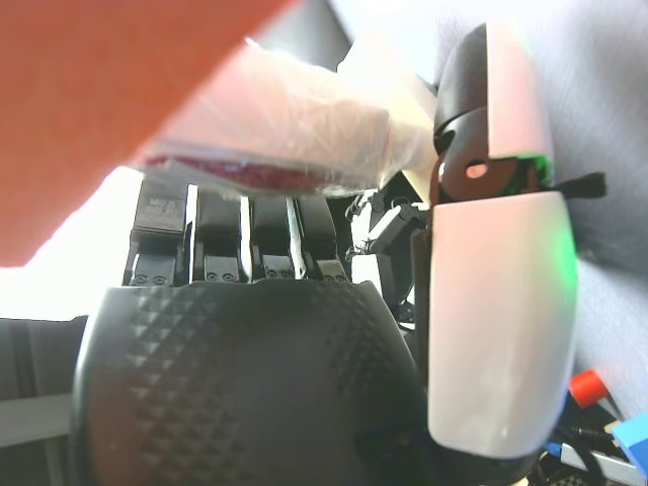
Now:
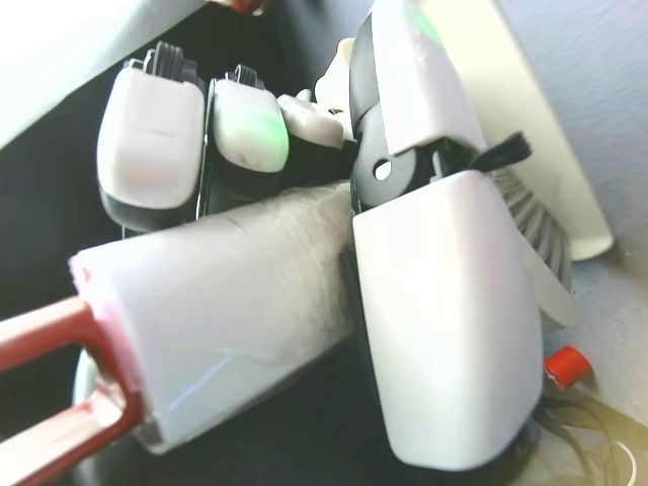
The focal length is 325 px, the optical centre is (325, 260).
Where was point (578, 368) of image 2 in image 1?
[593, 386]
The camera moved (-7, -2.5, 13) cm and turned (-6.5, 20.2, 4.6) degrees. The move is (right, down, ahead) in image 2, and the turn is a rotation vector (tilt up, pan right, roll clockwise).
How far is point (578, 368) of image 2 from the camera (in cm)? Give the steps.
Match in image 1: (593, 386)
Lens distortion: too large to triangulate
Depth by eye: about 27.7 cm
